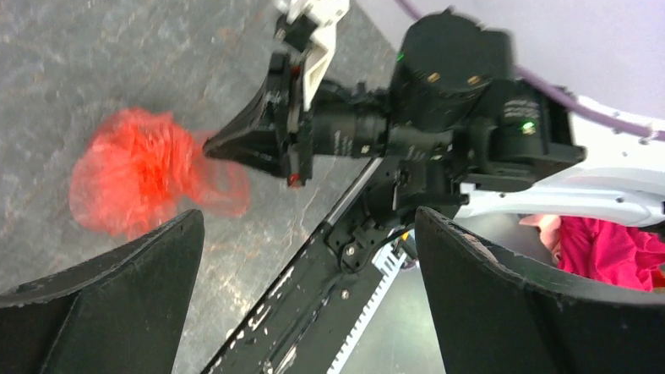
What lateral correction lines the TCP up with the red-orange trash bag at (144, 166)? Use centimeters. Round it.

left by 15 cm

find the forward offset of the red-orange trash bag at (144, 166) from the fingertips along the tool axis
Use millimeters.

129 mm

